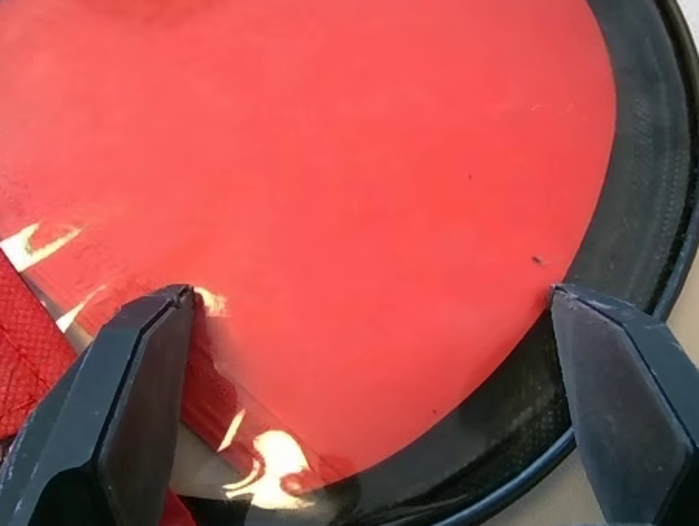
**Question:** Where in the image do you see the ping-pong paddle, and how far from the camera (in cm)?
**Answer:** x=301, y=132, 14.2 cm

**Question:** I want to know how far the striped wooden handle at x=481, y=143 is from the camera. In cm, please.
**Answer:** Not in frame

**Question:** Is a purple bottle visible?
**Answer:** No

